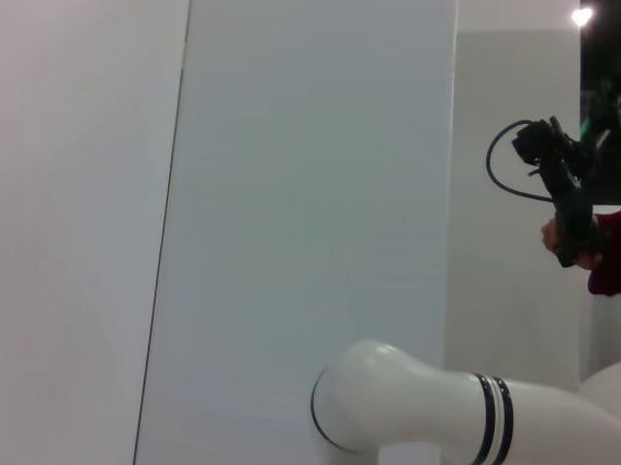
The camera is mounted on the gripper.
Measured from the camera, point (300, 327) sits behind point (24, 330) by 24 cm.
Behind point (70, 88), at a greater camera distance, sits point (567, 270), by 105 cm.
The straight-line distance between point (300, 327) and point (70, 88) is 41 cm.
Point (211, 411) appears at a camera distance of 89 cm.
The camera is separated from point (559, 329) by 175 cm.
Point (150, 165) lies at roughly 89 cm from the camera.
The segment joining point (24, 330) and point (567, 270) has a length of 145 cm.
